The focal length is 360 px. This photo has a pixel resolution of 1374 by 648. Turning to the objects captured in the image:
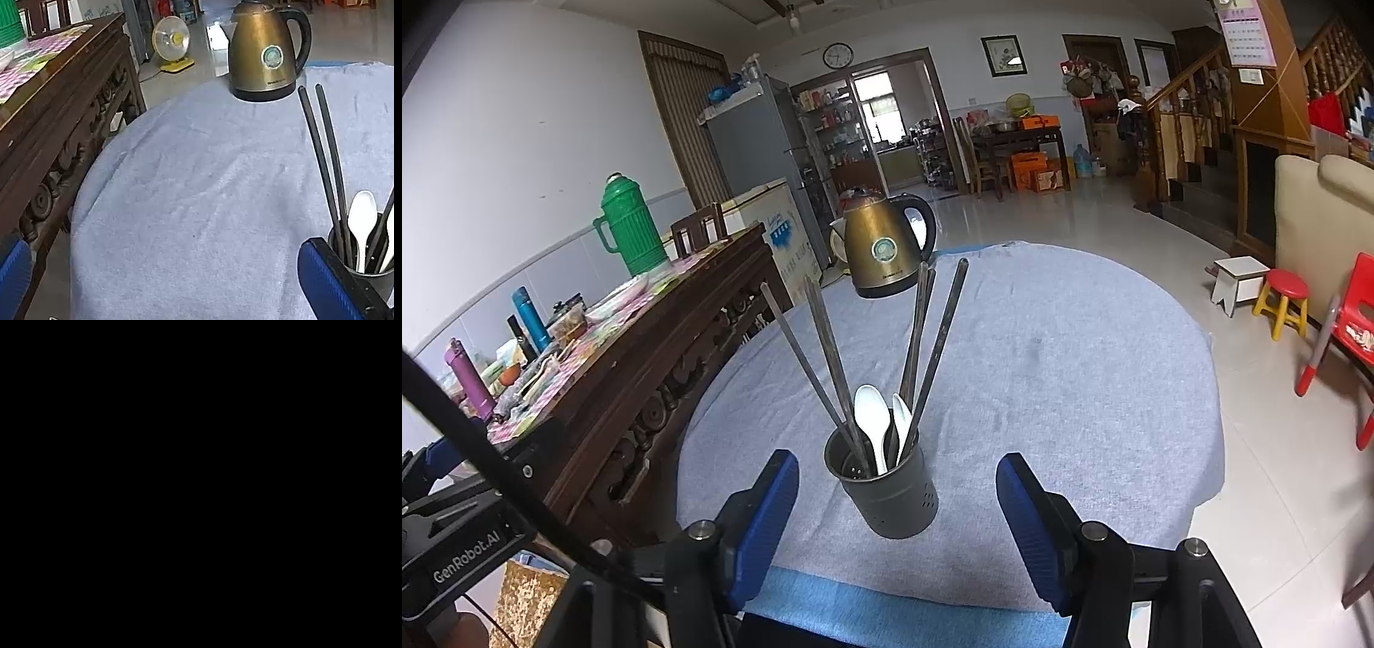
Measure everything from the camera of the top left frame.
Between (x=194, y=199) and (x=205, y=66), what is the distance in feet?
7.721

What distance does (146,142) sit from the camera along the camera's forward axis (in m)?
0.728

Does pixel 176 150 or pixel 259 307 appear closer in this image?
pixel 259 307

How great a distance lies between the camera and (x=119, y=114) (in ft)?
3.751

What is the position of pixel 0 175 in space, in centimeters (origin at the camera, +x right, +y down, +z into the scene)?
(-24.5, 2.1, 40.8)

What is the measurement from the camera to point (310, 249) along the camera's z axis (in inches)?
4.33

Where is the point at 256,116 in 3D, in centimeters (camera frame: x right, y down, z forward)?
(12.3, -8.8, 73.2)

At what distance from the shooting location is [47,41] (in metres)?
0.860

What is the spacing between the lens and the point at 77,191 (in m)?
0.638

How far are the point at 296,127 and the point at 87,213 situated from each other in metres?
0.407

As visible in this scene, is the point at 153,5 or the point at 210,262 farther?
the point at 153,5

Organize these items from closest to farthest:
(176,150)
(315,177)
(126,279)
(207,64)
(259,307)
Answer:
(259,307) → (126,279) → (315,177) → (176,150) → (207,64)

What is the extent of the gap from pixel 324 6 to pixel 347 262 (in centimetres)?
428.4

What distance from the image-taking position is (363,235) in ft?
1.053

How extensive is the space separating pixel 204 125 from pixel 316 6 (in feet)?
12.802

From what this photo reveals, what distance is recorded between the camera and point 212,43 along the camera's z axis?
3227 millimetres

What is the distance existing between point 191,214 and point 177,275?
11.3 cm

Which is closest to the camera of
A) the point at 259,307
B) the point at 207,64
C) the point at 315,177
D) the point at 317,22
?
the point at 259,307

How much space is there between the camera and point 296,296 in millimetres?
378

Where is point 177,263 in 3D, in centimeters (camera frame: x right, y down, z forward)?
(-2.3, 13.3, 45.3)

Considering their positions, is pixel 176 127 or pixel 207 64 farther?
pixel 207 64

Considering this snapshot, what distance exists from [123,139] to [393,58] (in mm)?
2386

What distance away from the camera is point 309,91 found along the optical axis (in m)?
0.787
